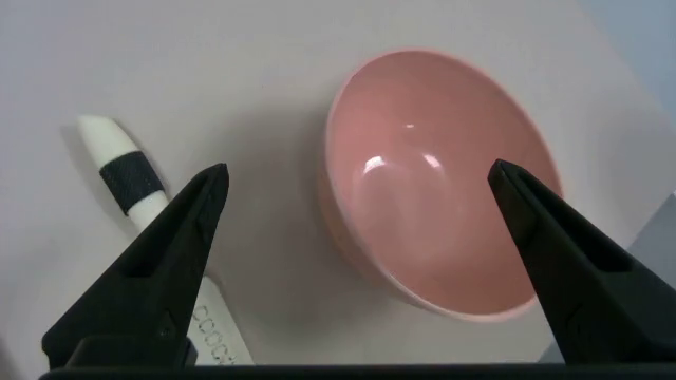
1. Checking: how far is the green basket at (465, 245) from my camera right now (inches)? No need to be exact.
not in this picture
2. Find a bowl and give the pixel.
(444, 211)
